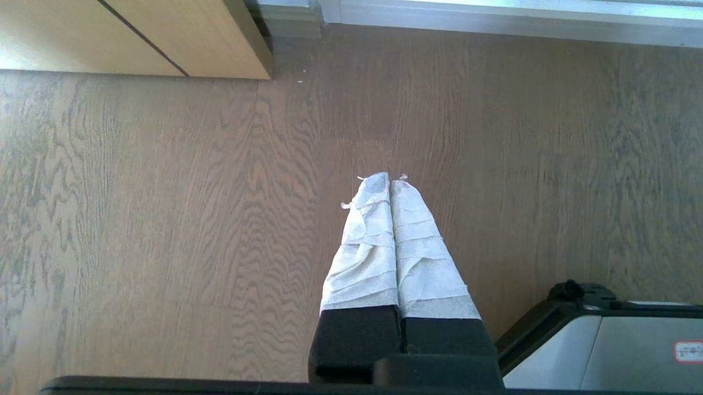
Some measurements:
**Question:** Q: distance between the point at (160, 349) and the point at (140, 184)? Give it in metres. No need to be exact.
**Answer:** Just about 0.30 metres.

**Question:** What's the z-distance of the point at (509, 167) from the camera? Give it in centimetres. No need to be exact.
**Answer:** 65 centimetres, roughly.

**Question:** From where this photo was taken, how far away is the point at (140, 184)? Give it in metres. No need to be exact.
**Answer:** Its depth is about 0.66 metres.

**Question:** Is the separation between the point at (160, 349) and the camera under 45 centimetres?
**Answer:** No

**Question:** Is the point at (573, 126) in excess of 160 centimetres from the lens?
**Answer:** No

